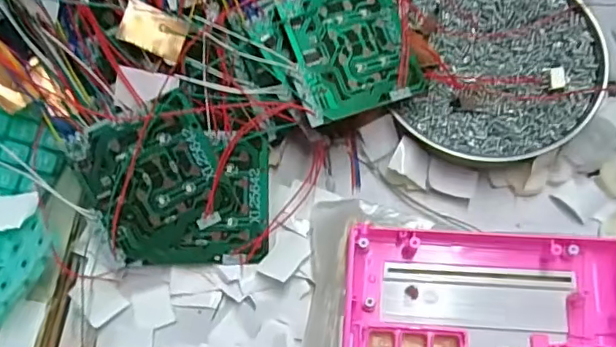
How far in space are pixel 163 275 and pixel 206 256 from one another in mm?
29

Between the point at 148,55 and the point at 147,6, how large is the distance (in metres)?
0.02

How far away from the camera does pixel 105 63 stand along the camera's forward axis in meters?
0.28

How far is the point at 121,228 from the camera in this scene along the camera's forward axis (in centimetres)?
29.4

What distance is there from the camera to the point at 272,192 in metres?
0.32

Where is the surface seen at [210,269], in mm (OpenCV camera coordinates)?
(-53, 53, 305)

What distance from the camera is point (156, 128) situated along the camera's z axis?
291 millimetres

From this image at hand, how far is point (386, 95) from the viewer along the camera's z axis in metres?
0.30

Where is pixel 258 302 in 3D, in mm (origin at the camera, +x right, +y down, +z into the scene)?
(-27, 70, 298)

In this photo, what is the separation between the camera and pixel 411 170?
1.022ft

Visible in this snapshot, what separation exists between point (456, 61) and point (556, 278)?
14.4 centimetres

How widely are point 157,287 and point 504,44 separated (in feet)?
0.83

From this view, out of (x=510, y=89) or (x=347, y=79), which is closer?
(x=347, y=79)

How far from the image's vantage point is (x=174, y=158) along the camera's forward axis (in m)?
0.29

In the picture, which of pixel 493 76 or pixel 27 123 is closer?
pixel 27 123

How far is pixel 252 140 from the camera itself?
11.78 inches

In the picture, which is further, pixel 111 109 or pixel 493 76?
pixel 493 76

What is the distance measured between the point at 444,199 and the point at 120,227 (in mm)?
179

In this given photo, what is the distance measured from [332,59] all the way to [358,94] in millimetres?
23

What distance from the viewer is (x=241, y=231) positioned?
303 mm

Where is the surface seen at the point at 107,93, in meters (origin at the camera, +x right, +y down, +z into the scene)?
(-0.101, -0.040, 0.286)
